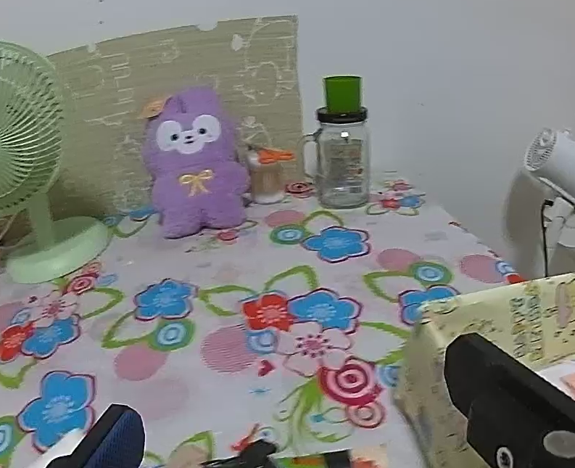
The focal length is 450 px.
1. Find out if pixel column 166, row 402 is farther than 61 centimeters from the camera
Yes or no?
No.
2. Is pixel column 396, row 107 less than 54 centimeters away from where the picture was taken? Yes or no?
No.
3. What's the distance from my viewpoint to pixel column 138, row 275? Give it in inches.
20.8 inches.
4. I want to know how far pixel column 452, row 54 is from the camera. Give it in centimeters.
71.9 centimeters.
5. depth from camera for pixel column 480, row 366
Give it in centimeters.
8.4 centimeters.
